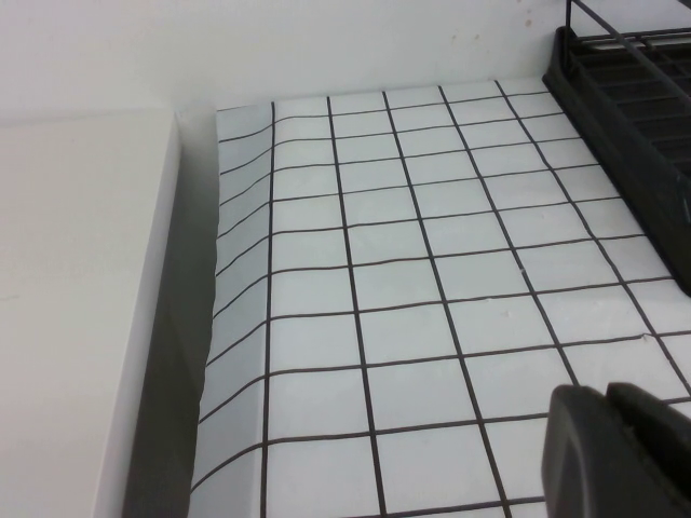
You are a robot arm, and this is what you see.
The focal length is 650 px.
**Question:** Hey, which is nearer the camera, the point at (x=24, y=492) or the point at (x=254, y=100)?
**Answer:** the point at (x=24, y=492)

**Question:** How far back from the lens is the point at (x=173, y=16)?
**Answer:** 55.4 centimeters

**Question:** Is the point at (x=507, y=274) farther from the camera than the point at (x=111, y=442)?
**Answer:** yes

